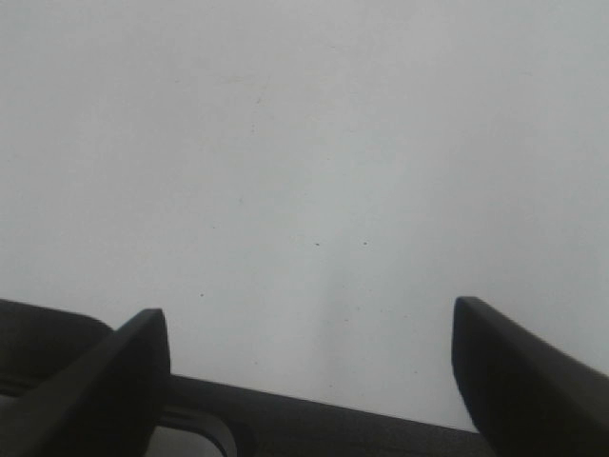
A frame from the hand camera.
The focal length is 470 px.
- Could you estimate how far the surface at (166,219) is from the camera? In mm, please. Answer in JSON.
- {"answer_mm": 318}
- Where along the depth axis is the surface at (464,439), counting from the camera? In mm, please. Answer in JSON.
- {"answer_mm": 300}
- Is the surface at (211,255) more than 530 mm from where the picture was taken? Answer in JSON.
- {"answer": false}
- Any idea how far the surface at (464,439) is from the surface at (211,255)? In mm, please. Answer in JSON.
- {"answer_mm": 198}
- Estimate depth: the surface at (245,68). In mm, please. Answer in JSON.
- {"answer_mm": 339}
